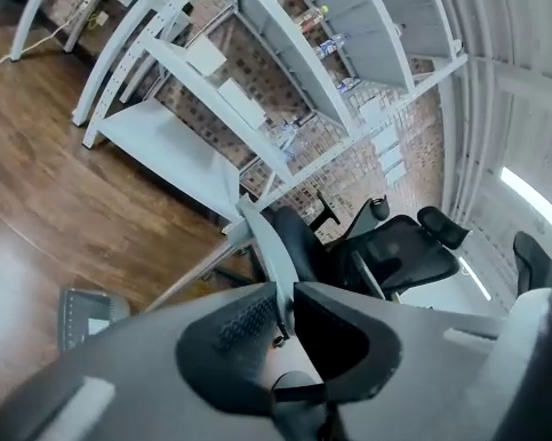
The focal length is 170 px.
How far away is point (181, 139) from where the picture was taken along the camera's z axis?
3.182 feet

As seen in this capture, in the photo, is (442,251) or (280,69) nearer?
(442,251)

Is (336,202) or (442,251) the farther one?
(336,202)

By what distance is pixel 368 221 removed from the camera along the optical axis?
1.35 m

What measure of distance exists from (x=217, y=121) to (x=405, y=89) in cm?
125.6

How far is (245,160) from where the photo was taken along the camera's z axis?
4.683 ft

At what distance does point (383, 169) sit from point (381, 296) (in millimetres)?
1780

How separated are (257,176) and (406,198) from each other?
226.3 centimetres

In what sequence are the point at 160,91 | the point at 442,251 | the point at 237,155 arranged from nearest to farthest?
the point at 442,251
the point at 160,91
the point at 237,155

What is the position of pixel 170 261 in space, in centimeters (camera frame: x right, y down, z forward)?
(-48.7, 19.6, 74.1)

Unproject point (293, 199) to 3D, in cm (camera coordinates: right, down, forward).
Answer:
(18.5, -22.9, 185.2)

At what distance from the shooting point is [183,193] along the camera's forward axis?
1.03 m

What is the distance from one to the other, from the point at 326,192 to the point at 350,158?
463 millimetres

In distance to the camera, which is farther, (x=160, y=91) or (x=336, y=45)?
(x=160, y=91)

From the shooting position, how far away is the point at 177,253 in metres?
0.79

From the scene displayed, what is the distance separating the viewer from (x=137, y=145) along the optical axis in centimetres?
65.9

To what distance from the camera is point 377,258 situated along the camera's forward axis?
74.1 cm

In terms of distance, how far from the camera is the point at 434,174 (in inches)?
77.25

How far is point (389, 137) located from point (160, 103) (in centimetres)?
208.0

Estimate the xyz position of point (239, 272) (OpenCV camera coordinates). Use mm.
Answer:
(-230, 328, 1068)

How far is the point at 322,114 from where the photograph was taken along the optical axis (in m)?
1.05

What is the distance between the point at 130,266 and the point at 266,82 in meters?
1.33

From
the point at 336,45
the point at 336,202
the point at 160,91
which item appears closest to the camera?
the point at 336,45
